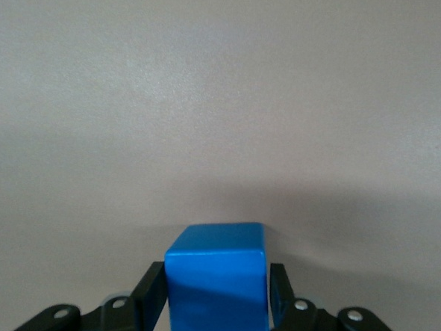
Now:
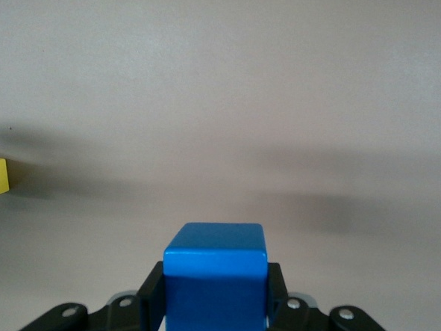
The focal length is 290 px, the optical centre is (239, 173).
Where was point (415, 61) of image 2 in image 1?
out of view
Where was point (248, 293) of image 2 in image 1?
moved
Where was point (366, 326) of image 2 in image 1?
on the gripper
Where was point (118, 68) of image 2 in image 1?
[134, 74]
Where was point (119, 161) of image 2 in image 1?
[102, 261]
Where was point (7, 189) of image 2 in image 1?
out of view
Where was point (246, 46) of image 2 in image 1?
[412, 63]
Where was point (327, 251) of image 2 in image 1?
out of view
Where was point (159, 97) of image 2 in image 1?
[210, 143]
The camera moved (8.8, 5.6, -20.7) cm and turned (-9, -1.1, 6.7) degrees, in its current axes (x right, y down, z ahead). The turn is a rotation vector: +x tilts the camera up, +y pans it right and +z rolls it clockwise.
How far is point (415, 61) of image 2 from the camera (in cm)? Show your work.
In image 1: out of view, so can't triangulate
Depth ≈ 35.7 cm
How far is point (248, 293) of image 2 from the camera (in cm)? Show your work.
In image 1: it moved, so can't triangulate
Depth ≈ 13.3 cm
